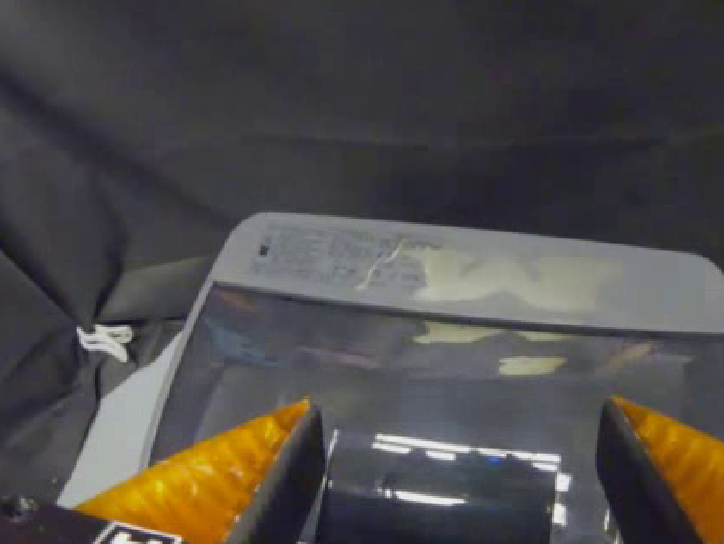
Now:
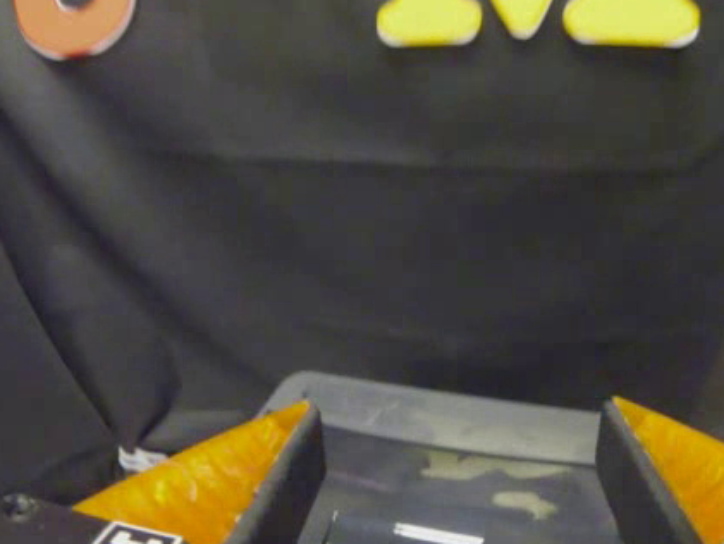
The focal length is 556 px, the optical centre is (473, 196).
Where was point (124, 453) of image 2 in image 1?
[84, 334]
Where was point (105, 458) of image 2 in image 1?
[64, 344]
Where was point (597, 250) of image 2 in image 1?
[640, 31]
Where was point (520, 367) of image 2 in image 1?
[531, 181]
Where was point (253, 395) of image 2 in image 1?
[211, 237]
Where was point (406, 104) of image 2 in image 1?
out of view
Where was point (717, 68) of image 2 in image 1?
out of view
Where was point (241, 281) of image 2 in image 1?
[174, 100]
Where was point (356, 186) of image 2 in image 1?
out of view
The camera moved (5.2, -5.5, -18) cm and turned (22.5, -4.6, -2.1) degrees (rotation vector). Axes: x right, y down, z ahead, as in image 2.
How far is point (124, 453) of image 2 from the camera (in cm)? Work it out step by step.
Match in image 1: (84, 334)
Lens distortion: too large to triangulate
Depth ≈ 96.9 cm
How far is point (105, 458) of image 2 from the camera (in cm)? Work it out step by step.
Match in image 1: (64, 344)
Lens distortion: too large to triangulate
Depth ≈ 93.6 cm
